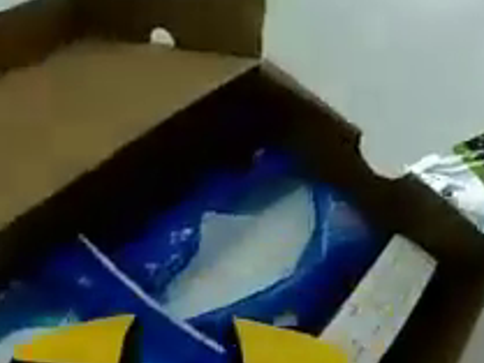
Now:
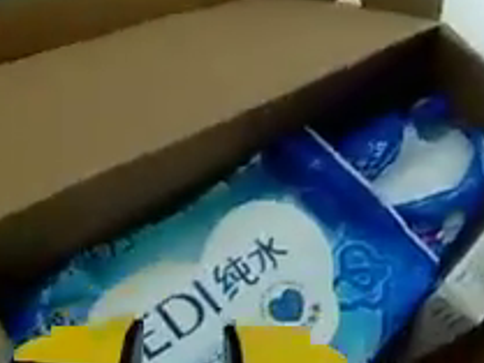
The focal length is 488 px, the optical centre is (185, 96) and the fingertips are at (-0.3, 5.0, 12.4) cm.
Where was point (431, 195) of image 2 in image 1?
[249, 295]
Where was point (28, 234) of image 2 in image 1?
out of view
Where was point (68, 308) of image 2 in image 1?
out of view
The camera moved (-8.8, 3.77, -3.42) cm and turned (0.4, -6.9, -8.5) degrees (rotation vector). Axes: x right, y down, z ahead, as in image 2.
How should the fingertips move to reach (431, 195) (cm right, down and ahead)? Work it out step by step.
In image 1: (249, 295)
Lens distortion: too large to triangulate
Depth by eye ~ 21.9 cm
Right of the camera ~ 12.4 cm
Down from the camera ~ 5.0 cm
From the fingertips = (right, down, depth) - fingertips = (12.4, 5.0, 21.9) - (-0.3, 5.0, 12.4) = (12.7, 0.0, 9.5) cm
Between the fingers? no
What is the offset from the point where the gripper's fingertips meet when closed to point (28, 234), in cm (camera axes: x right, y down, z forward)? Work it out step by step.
In image 1: out of view, so can't triangulate
Depth by eye ~ 15.4 cm
Right of the camera ~ -5.3 cm
Down from the camera ~ 4.7 cm
From the fingertips = (right, down, depth) - fingertips = (-5.3, 4.7, 15.4) - (-0.3, 5.0, 12.4) = (-5.0, -0.3, 3.0) cm
Between the fingers? no
